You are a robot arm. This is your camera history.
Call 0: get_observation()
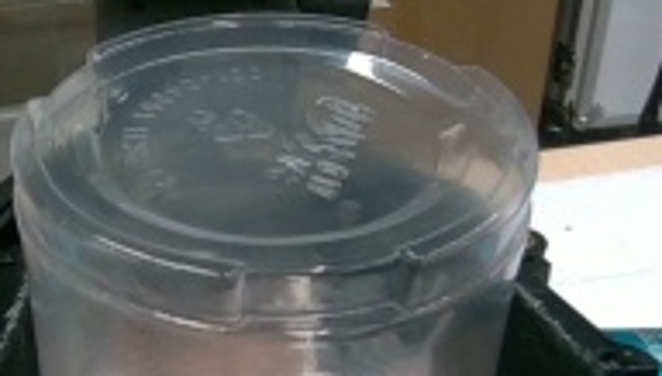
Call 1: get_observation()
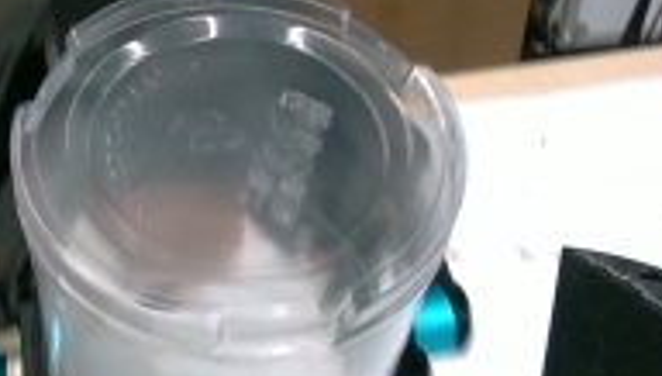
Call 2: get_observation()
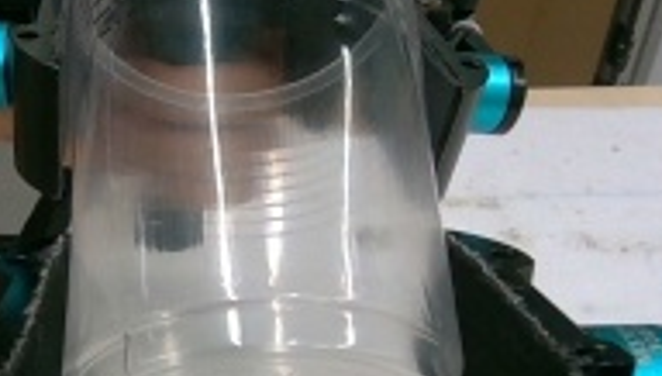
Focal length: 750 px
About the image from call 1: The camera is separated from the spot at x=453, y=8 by 1.990 m.
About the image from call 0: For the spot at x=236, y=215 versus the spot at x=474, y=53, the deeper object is the spot at x=474, y=53.
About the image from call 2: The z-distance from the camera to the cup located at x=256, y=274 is 0.078 m.
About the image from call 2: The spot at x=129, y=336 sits 0.076 m from the camera.
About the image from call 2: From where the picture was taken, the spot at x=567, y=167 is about 0.511 m away.
